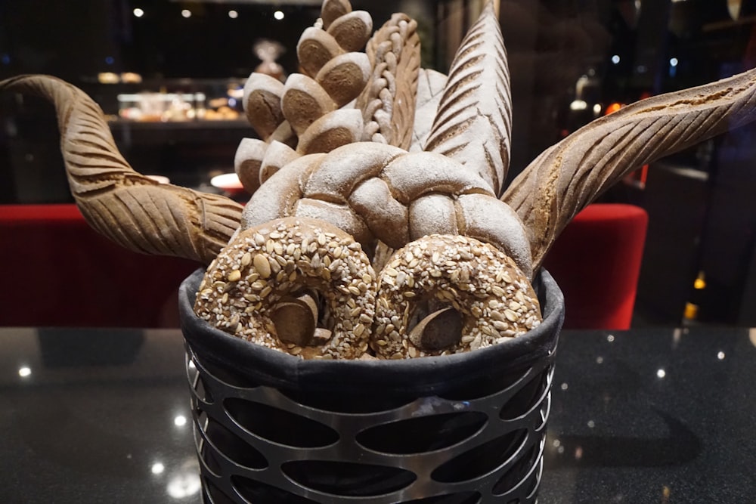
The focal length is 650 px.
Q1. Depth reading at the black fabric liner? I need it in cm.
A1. 36.3

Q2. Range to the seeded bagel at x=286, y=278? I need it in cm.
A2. 44.0

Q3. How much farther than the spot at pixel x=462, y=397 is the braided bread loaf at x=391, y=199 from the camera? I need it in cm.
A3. 11.1

